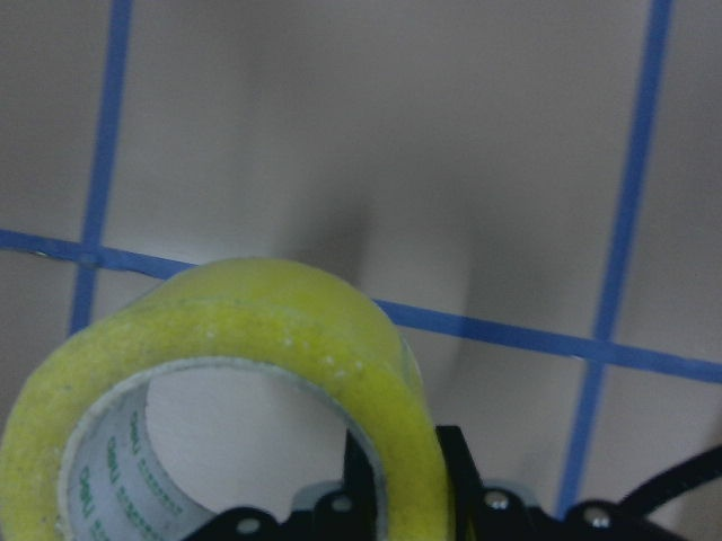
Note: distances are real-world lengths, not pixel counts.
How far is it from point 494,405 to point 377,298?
7.5cm

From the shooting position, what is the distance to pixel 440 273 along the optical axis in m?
0.24

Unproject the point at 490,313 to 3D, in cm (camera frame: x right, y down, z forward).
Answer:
(6.0, 1.9, 24.5)

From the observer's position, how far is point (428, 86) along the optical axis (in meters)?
0.24

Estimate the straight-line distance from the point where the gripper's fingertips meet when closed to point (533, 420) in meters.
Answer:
0.11

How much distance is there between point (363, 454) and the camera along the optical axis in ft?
0.45

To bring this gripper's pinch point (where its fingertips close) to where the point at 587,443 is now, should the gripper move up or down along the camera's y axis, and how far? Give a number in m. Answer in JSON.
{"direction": "down", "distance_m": 0.024}

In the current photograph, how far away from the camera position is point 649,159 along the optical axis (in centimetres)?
23.8

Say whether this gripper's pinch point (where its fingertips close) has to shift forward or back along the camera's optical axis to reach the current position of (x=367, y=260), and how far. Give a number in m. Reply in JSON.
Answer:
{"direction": "forward", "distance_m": 0.085}

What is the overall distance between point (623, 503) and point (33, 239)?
30.7 cm

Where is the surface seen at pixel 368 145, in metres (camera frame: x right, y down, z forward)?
(0.003, -0.058, 0.242)

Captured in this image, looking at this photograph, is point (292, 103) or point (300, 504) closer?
point (300, 504)

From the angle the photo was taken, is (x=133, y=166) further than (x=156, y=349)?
Yes

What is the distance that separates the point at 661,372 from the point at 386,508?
17.9 centimetres

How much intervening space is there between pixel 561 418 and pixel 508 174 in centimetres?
11.8

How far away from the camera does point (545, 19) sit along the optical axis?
23.5 cm

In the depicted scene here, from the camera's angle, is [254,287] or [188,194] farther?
[188,194]

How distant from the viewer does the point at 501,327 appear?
0.25 m

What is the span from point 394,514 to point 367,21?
0.20 m

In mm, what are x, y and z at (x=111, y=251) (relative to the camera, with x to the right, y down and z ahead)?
(-119, -10, 248)

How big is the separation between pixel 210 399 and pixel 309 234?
93mm

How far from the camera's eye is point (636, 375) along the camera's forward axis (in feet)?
0.81

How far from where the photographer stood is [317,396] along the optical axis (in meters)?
0.12

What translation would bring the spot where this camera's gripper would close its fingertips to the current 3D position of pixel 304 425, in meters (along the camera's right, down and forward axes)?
(-0.040, 0.016, 0.091)

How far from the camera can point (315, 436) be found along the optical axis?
252 mm
